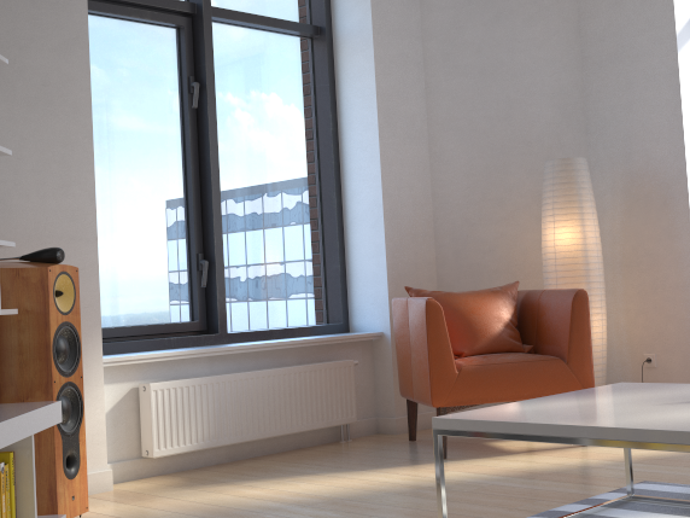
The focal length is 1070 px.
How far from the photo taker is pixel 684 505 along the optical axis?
12.6 feet

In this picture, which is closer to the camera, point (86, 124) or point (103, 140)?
point (86, 124)

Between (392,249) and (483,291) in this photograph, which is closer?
(483,291)

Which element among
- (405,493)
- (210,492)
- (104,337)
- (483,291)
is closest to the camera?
(405,493)

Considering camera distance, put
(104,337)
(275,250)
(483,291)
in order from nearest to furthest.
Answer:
1. (104,337)
2. (483,291)
3. (275,250)

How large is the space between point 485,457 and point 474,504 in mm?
1144

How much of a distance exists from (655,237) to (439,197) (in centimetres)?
132

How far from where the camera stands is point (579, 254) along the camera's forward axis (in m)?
6.12

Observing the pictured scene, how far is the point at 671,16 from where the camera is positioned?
625 cm

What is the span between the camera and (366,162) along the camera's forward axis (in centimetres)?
644

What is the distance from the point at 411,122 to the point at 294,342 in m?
1.63

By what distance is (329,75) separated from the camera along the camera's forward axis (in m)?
6.59

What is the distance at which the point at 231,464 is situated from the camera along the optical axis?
217 inches

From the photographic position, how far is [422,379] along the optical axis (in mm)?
5348

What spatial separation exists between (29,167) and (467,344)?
2369 mm

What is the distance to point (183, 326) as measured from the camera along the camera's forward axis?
579 centimetres

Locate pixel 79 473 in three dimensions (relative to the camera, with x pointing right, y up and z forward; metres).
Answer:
(-1.06, -0.85, 4.27)

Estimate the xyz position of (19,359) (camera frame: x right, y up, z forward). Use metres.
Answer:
(-1.25, -0.38, 4.13)

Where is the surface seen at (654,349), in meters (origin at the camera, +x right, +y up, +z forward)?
(1.84, -0.54, 6.38)

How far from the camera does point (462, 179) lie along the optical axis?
6668 mm

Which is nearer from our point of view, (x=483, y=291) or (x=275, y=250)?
(x=483, y=291)

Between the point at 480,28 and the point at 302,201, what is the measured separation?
1574mm

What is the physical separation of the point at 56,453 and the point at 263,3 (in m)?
3.30
